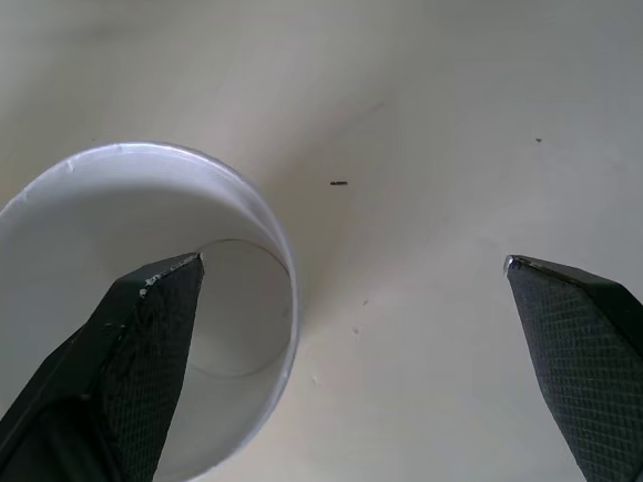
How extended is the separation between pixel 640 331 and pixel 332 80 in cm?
14.8

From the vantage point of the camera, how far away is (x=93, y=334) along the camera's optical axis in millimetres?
62

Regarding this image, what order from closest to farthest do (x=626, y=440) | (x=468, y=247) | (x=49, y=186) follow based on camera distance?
(x=626, y=440)
(x=49, y=186)
(x=468, y=247)

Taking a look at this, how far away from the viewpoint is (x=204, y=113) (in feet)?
0.601

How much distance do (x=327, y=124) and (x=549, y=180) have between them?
0.091 meters

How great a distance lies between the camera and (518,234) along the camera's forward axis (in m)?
0.171

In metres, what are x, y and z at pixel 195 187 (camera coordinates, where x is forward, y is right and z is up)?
(0.116, -0.034, 0.014)

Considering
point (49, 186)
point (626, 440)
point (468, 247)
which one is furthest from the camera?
point (468, 247)

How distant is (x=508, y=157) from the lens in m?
0.175

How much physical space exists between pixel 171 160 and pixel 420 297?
0.359 feet

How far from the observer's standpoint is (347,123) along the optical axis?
7.07 inches

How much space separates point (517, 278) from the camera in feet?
0.315

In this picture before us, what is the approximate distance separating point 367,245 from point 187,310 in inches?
3.84

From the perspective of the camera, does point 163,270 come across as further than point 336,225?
No

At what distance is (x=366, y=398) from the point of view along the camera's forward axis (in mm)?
168

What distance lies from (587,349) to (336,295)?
10.7 centimetres

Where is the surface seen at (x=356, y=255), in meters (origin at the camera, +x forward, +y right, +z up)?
(0.174, 0.014, -0.006)

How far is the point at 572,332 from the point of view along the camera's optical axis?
77 millimetres

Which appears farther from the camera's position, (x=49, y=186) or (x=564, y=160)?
(x=564, y=160)

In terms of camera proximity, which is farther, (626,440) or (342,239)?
(342,239)

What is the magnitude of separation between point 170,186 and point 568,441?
10.7 cm

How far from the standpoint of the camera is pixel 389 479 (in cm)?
16.4

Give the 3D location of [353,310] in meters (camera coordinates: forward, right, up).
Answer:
(0.172, 0.012, -0.027)
